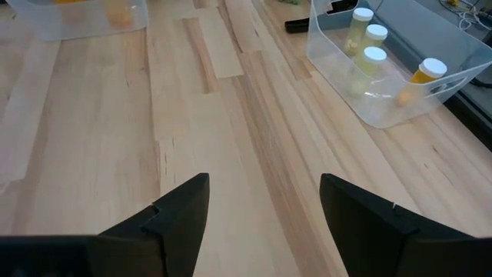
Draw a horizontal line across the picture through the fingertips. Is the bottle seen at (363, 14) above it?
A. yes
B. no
A.
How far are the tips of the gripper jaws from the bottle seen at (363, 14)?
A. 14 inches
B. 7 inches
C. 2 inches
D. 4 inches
A.
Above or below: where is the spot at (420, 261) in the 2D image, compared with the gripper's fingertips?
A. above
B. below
B.
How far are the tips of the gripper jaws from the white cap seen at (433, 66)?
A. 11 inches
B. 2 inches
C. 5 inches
A.
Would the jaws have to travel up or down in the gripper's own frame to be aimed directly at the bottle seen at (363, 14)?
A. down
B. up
B.
